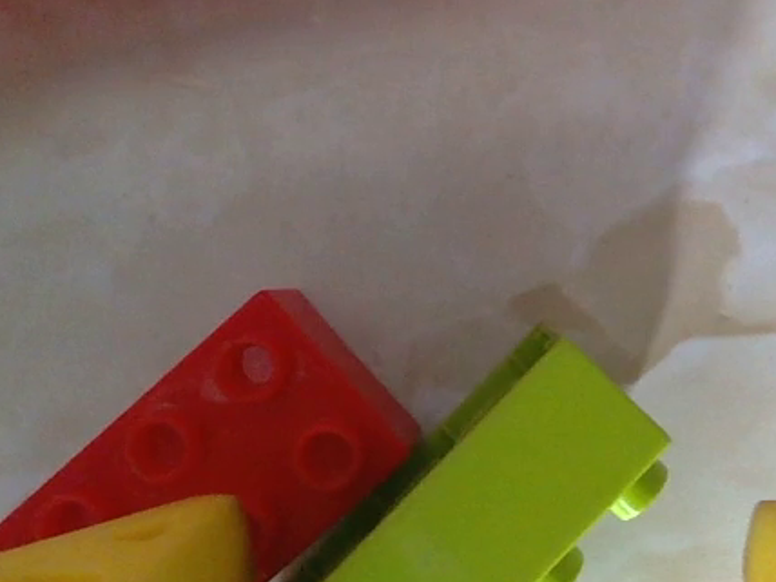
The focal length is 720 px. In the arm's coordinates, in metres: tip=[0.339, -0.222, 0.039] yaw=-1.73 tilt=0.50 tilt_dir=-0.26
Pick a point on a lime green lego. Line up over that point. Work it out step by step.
Lime green lego: pixel (468, 550)
Spot straight below the gripper: (498, 534)
Gap right in the image ≈ -0.004 m
Gap up in the image ≈ 0.000 m
Image right, in the arm's axes = (cos(yaw), sin(yaw)) = (cos(-1.73), sin(-1.73)) = (-0.159, -0.987)
Image up, in the arm's axes = (-sin(yaw), cos(yaw)) = (0.987, -0.159)
Move = gap right × image right + gap up × image up = -0.004 × (-0.159, -0.987) + 0.000 × (0.987, -0.159) = (0.001, 0.004) m
Target = tip + move = (0.339, -0.222) + (0.001, 0.004) = (0.340, -0.218) m
Distance to move = √(0.001² + 0.004²) = 0.004 m
Lined up before moving (within 0.02 m)? 0.004 < 0.02, so yes
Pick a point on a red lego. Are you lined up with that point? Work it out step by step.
Red lego: pixel (196, 450)
Spot straight below the gripper: (498, 534)
Gap right in the image ≈ -0.040 m
Gap up in the image ≈ 0.011 m
Image right, in the arm's axes = (cos(yaw), sin(yaw)) = (cos(-1.73), sin(-1.73)) = (-0.159, -0.987)
Image up, in the arm's axes = (-sin(yaw), cos(yaw)) = (0.987, -0.159)
Move = gap right × image right + gap up × image up = -0.040 × (-0.159, -0.987) + 0.011 × (0.987, -0.159) = (0.017, 0.038) m
Target = tip + move = (0.339, -0.222) + (0.017, 0.038) = (0.356, -0.184) m
Distance to move = √(0.017² + 0.038²) = 0.042 m
Lined up (within 0.02 m)? 0.042 ≥ 0.02, so no
